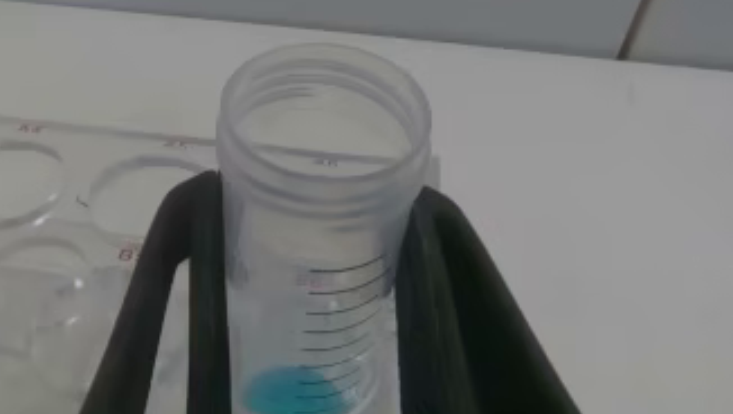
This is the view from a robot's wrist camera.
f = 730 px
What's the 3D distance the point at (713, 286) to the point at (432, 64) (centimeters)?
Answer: Approximately 14.9 cm.
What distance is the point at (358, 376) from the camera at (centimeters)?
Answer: Roughly 13.2 cm.
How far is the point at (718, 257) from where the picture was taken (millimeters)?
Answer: Around 273 mm.
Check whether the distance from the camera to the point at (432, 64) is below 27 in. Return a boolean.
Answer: true
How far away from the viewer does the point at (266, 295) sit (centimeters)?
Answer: The point at (266, 295) sits about 11.8 cm away.
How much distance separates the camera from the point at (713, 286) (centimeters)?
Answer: The camera is 26.2 cm from the point at (713, 286).
